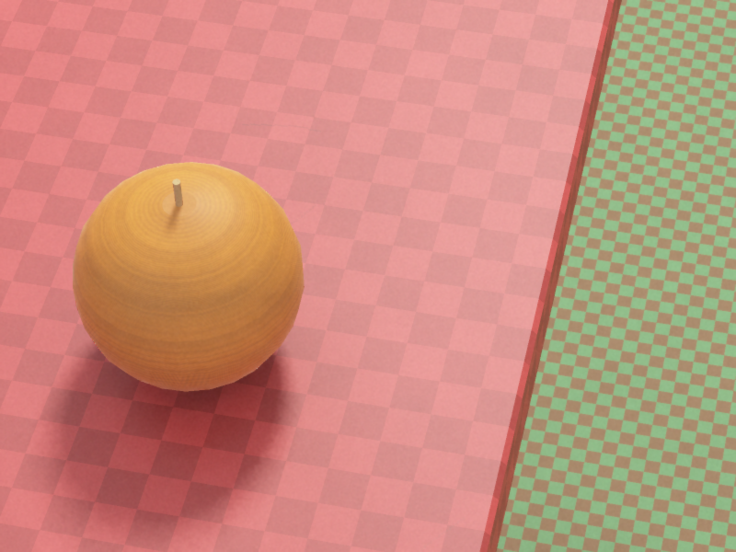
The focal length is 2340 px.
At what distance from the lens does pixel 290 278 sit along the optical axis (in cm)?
75.1

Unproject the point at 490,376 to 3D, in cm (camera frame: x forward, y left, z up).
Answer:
(78.1, -4.1, -3.4)

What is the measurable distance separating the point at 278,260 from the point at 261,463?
0.07 meters

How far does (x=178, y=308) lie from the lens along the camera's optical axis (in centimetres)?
73.2

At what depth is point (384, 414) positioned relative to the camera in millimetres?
772

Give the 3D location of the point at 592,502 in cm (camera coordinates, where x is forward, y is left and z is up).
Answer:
(174.6, -16.7, -16.9)

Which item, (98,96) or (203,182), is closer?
(203,182)

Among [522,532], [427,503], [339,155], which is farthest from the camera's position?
[522,532]

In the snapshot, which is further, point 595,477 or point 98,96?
point 595,477

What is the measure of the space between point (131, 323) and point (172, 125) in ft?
0.47

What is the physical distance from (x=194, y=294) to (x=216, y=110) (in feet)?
0.50

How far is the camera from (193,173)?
0.75m

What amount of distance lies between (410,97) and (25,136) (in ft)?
0.47

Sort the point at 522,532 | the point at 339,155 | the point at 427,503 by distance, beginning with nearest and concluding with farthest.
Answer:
the point at 427,503 < the point at 339,155 < the point at 522,532

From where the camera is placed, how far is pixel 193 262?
0.73m

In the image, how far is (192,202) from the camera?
0.74 m

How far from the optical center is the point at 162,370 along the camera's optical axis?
0.75 metres

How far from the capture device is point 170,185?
0.75 metres

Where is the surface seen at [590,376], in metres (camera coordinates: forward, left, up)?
(1.825, -0.174, -0.079)

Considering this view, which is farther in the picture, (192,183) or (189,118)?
(189,118)

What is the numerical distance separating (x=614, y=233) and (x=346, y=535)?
3.957 ft

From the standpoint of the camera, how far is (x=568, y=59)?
881mm

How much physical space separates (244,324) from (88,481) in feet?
0.24
